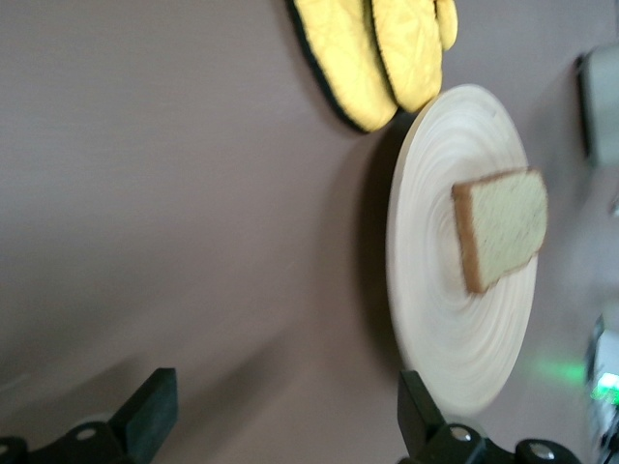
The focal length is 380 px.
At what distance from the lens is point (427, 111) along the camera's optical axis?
28.1cm

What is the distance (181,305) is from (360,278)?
0.462ft

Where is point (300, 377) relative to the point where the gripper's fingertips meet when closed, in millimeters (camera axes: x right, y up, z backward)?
(2, -30, -79)

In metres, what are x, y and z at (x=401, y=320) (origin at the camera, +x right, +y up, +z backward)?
(0.060, -0.057, -0.253)

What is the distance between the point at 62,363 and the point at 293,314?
12.6 cm

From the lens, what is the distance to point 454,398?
1.036 feet

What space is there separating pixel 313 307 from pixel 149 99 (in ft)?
0.52

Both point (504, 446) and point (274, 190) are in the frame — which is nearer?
point (274, 190)

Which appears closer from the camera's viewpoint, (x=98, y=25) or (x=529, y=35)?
(x=98, y=25)

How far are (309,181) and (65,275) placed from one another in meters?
0.15

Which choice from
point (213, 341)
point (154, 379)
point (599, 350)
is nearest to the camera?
point (154, 379)

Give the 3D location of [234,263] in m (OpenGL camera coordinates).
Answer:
(-0.044, -0.015, -0.211)

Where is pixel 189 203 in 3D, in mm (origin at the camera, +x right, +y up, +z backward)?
(-64, 17, -193)

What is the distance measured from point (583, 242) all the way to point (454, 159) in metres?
0.64

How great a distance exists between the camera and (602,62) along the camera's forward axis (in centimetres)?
73.8

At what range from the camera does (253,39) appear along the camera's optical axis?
8.73 inches

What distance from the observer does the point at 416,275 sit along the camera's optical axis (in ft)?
0.98

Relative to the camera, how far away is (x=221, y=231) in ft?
0.67

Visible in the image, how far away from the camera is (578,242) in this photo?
0.77 metres

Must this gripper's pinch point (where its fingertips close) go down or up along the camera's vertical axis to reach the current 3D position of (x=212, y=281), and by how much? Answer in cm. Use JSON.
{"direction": "up", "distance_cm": 3.8}

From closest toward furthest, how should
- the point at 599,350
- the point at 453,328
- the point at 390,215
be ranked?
the point at 390,215 → the point at 453,328 → the point at 599,350

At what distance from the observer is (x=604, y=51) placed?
2.462 ft

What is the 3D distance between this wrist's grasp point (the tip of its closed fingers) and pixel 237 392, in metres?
0.06

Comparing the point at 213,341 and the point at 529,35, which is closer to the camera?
the point at 213,341

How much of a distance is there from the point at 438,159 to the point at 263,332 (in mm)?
215

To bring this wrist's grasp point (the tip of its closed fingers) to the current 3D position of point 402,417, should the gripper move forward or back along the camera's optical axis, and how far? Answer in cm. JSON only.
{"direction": "back", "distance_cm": 2.3}

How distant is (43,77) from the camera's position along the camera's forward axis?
151 mm
